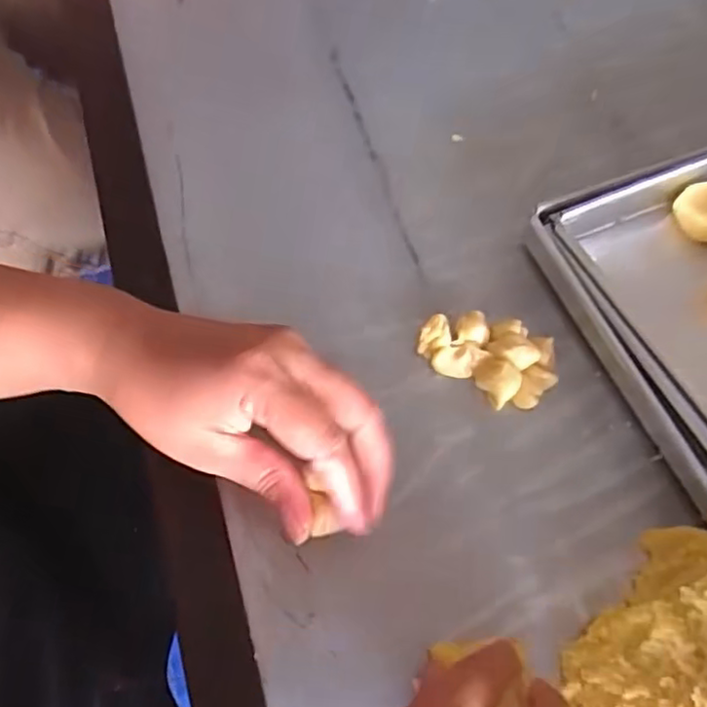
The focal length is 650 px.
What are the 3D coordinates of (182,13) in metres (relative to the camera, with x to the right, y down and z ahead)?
(-0.137, -0.261, 0.532)

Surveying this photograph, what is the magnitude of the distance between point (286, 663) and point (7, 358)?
0.658 feet

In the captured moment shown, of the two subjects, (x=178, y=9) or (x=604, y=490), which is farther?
(x=178, y=9)

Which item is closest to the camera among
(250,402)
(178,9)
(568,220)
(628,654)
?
(250,402)

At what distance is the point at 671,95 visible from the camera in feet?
1.679

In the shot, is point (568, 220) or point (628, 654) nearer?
point (628, 654)

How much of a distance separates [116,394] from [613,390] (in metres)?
0.284

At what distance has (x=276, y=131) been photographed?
47.1 centimetres

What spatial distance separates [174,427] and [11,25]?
0.606 m

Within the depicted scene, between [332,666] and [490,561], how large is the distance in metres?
0.102

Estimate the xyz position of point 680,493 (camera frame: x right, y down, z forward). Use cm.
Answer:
(18.4, 8.3, 37.4)

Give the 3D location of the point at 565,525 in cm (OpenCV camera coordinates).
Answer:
(11.5, 9.8, 35.8)

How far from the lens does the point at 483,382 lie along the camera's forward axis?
38.7cm

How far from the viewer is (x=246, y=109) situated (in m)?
0.476

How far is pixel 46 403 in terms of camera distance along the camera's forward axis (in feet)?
1.445

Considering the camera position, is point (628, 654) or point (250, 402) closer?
point (250, 402)

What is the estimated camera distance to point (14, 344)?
299mm

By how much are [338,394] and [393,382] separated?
0.331 feet

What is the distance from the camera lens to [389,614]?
326 millimetres

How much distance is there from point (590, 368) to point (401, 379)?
117mm

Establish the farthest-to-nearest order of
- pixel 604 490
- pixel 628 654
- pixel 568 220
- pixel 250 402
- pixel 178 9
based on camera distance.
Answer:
pixel 178 9 > pixel 568 220 > pixel 604 490 > pixel 628 654 > pixel 250 402

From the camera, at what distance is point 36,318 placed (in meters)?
0.299

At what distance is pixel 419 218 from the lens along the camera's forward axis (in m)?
0.448
